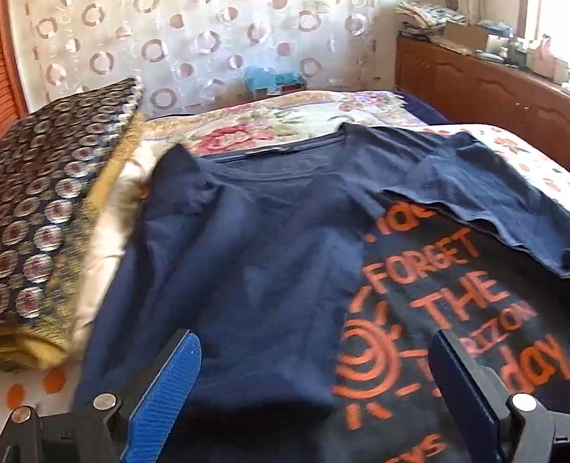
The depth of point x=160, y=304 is 181 mm.
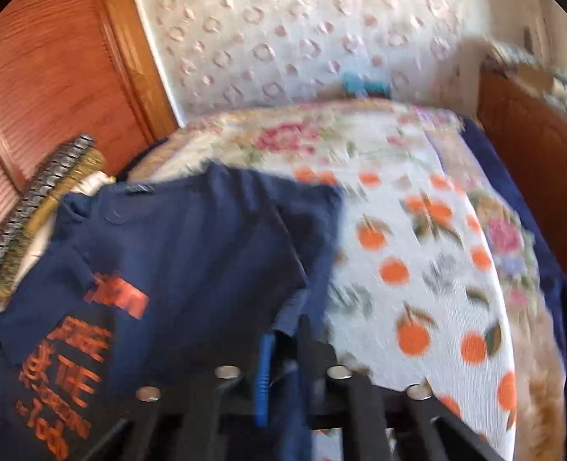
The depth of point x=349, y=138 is 858 mm.
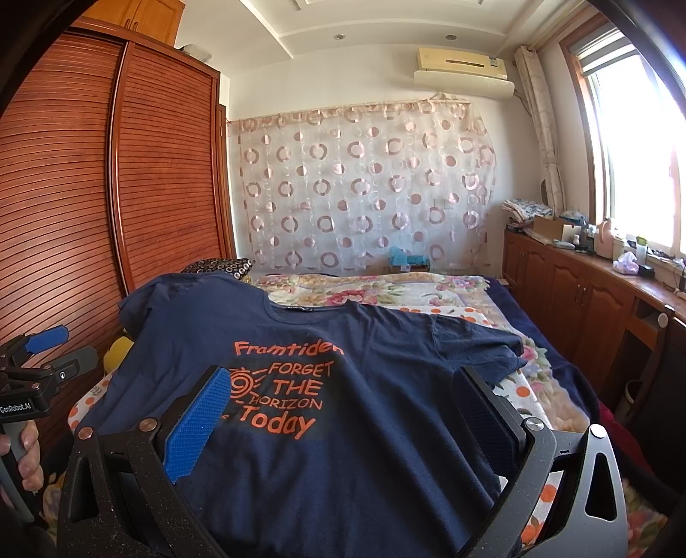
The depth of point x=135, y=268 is 801 mm.
